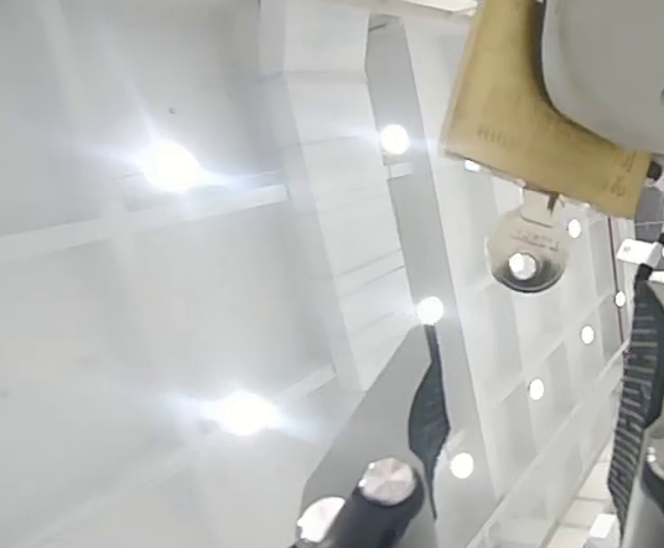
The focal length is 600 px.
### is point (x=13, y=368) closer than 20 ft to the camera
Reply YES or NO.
YES

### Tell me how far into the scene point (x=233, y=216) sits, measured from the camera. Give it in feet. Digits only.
11.4

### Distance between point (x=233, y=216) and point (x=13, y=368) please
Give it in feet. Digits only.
4.1

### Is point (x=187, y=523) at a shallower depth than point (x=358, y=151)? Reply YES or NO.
YES

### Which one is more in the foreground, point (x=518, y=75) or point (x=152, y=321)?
point (x=518, y=75)

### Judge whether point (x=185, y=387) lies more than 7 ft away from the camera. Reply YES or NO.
YES

